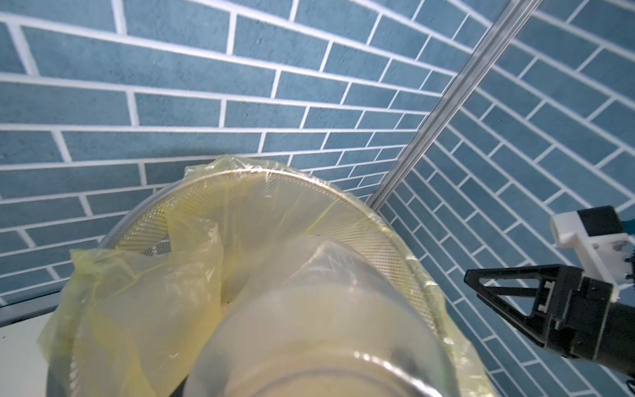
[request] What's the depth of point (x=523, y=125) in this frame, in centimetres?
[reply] roughly 48.0 centimetres
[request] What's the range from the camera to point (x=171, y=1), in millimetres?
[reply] roughly 207 millimetres
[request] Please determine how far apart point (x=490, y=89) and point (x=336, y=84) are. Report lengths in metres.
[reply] roughly 0.355 metres
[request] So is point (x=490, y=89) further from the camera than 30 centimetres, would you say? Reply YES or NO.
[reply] YES
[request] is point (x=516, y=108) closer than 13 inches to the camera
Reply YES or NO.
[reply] NO
